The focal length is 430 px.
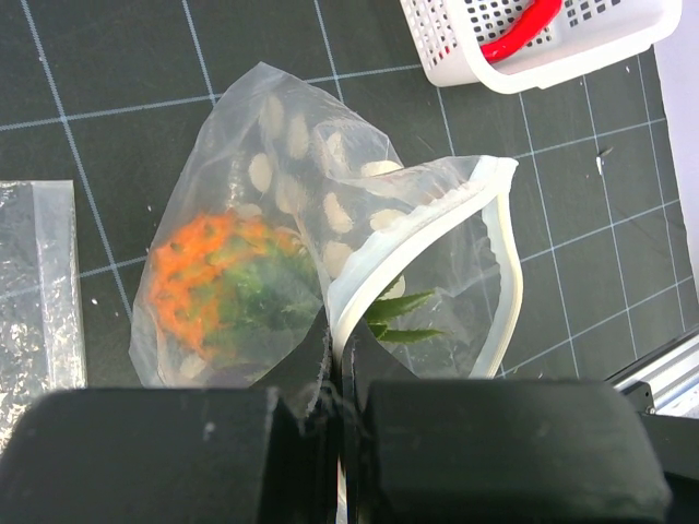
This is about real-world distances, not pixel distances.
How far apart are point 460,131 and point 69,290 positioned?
0.365 metres

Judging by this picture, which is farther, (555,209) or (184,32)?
(555,209)

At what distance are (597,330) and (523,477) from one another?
0.563 metres

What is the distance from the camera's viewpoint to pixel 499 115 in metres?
0.446

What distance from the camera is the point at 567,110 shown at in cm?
48.5

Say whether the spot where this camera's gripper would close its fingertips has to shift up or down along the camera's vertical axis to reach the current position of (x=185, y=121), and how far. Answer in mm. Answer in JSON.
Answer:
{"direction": "up", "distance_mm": 128}

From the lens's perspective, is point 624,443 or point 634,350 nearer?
point 624,443

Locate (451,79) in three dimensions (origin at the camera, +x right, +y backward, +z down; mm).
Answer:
(88, -371, -161)

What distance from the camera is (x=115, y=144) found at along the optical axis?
30.8cm

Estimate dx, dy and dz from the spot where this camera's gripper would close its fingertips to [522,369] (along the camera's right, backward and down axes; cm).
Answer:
(19.0, -31.4, 9.6)

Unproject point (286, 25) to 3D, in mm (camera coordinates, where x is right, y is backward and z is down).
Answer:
(-54, -356, -200)

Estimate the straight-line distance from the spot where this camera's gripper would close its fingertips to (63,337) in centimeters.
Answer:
24.7

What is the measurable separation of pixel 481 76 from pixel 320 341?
0.274m

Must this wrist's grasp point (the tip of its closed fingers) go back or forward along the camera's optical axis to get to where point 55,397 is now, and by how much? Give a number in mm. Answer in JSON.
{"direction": "back", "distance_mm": 115}

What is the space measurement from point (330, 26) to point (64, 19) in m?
0.200

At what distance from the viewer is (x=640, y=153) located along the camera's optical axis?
0.537 metres

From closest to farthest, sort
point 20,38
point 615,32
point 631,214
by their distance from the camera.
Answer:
1. point 20,38
2. point 615,32
3. point 631,214

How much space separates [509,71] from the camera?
0.376 metres

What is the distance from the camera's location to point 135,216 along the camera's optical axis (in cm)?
31.4

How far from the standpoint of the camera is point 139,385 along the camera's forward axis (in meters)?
0.316

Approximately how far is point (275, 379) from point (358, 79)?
1.157 feet

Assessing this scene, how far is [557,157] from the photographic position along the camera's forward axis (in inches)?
18.88

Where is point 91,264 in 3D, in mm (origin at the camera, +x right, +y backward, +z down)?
(-185, -303, 0)

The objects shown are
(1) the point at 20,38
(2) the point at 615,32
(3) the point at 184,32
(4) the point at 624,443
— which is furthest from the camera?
(2) the point at 615,32

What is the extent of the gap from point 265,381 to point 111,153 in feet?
0.950

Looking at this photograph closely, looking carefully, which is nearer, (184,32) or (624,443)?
(624,443)

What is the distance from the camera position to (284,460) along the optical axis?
4.3cm
